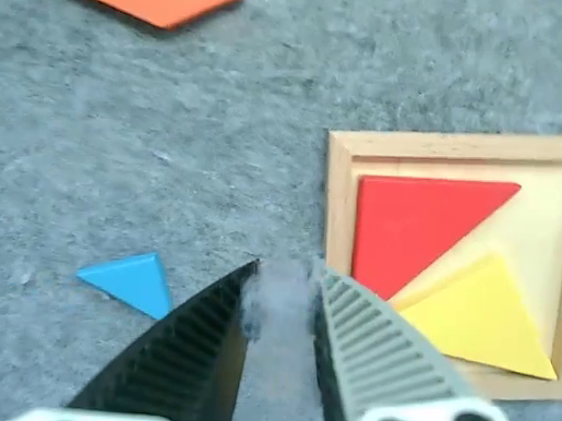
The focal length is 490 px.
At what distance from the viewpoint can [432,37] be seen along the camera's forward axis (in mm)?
197

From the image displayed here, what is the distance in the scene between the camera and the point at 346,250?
0.217 meters

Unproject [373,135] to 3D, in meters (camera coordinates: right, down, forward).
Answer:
(0.038, -0.030, 0.198)

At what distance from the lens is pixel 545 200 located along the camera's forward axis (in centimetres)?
21.3

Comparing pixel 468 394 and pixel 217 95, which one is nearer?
pixel 468 394

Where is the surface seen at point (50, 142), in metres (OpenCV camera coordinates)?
(-0.095, -0.028, 0.205)

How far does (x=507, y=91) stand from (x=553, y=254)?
77mm

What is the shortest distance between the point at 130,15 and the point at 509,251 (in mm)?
187

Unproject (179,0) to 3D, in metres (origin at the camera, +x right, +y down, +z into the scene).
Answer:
(-0.038, -0.078, 0.182)

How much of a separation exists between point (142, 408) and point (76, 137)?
0.150 metres

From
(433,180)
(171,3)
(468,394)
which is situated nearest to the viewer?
(468,394)

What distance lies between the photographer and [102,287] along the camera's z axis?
0.695ft

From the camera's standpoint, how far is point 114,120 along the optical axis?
203 mm

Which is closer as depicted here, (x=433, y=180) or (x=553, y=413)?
(x=433, y=180)

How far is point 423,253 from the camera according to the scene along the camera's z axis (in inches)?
8.28

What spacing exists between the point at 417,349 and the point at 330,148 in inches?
4.64

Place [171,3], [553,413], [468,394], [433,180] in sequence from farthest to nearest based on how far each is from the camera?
[553,413]
[433,180]
[171,3]
[468,394]

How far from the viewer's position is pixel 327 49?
0.197 m

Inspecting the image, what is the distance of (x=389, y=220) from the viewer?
0.678 ft

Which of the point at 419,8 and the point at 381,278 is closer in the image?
the point at 419,8

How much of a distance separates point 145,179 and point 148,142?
0.052 ft

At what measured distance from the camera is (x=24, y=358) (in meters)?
0.229
